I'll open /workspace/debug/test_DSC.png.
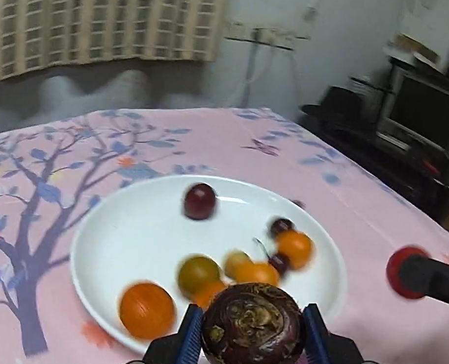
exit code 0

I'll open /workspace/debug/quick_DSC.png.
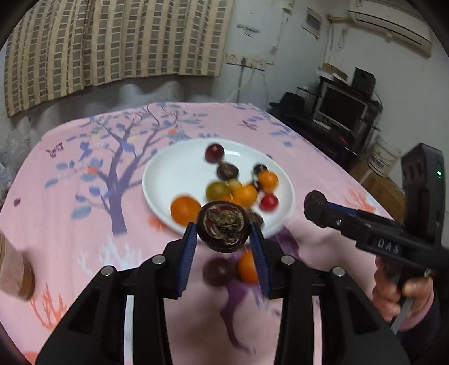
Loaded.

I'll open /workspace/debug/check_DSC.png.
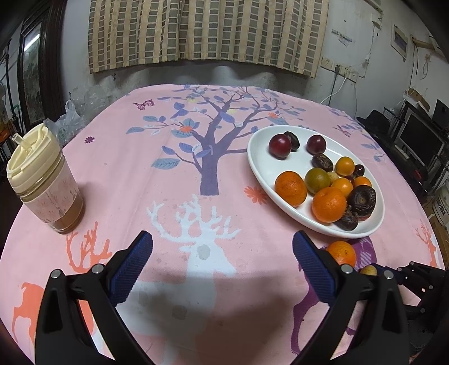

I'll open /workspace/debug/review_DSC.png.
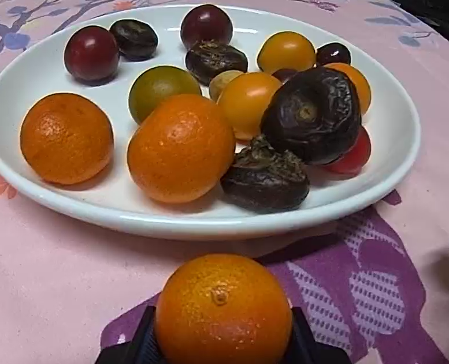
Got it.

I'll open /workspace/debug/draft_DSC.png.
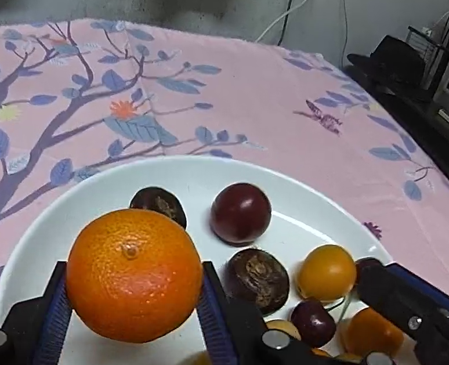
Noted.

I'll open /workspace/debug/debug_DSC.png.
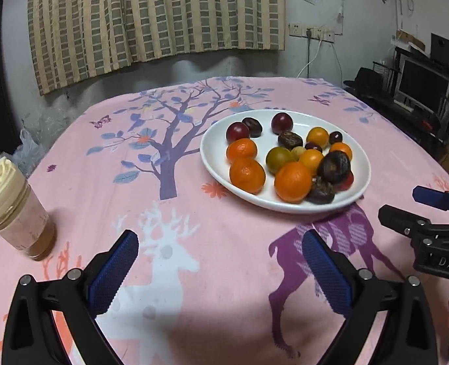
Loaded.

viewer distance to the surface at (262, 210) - 22.7cm
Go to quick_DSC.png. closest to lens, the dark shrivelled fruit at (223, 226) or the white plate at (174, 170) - the dark shrivelled fruit
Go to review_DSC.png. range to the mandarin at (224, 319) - 9.1cm
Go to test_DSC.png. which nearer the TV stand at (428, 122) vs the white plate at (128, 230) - the white plate
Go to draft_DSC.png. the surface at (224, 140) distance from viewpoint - 34.4cm
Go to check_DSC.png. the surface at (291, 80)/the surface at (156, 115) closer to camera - the surface at (156, 115)
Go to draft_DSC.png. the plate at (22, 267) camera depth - 15.0cm
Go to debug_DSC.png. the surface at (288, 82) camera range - 61.7cm
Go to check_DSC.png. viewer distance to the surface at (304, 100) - 57.4cm
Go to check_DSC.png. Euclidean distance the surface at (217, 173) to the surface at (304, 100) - 56.8cm
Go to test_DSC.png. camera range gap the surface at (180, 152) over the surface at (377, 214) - 9.6cm
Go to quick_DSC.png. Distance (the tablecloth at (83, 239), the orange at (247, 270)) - 22.7cm
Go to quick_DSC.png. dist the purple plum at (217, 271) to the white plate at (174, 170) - 20.8cm
